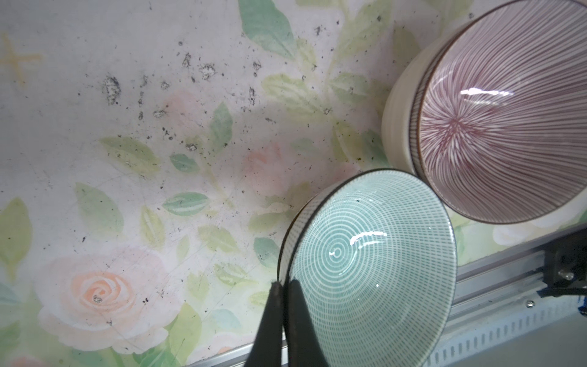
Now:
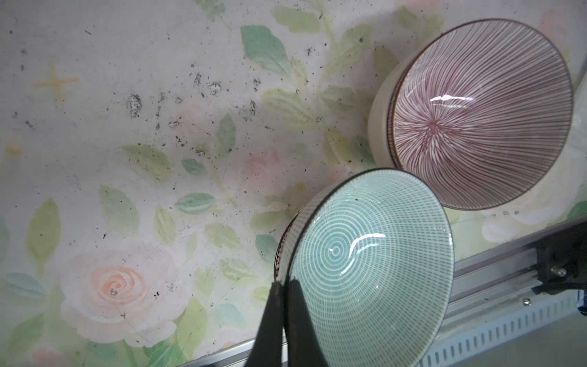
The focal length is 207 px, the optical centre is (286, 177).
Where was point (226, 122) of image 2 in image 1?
[221, 113]
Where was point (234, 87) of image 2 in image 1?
[231, 71]
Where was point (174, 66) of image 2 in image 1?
[158, 44]
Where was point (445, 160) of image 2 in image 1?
[465, 163]
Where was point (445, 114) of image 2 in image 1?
[470, 111]
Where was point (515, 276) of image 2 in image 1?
[520, 278]
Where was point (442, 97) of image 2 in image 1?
[469, 91]
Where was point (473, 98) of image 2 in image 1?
[509, 93]
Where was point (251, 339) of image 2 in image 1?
[249, 344]
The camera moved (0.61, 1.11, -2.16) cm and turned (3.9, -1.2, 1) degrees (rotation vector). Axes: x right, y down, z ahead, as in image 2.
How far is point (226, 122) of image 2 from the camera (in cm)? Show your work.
In image 1: (221, 113)
Lens distortion: small
Corrected for the turn = (221, 113) rotated by (-3.9, 1.2, -1) degrees = (226, 130)
Disparity in y = 130 - 122 = 8 px, too small to triangulate
Depth ≈ 19.0 cm
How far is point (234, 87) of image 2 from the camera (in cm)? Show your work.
In image 1: (231, 71)
Lens distortion: small, but non-square pixels can throw off triangulation
Depth ≈ 18.7 cm
